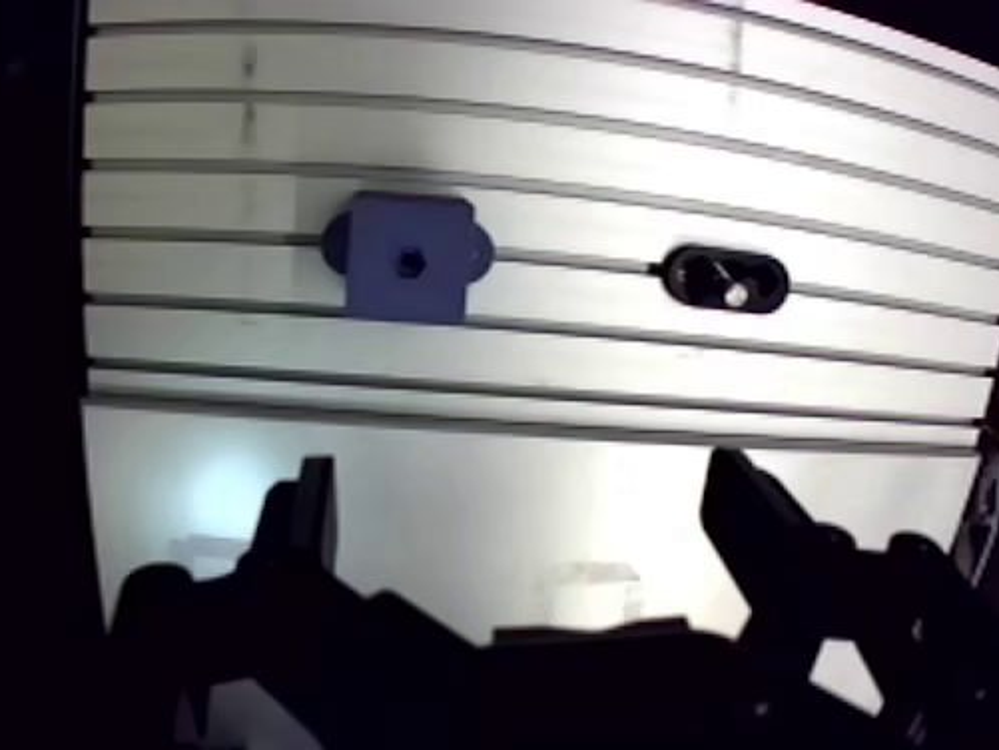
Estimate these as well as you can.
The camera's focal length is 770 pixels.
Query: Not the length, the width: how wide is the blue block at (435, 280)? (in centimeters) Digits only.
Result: 7.8
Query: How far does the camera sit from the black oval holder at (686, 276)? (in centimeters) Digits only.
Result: 52.0
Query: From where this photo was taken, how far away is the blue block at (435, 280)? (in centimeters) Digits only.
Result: 46.5
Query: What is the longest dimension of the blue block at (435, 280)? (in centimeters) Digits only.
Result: 11.8
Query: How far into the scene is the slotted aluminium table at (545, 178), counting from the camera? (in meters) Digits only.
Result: 0.512
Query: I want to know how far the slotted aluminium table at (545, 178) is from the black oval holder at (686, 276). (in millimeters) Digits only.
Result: 125
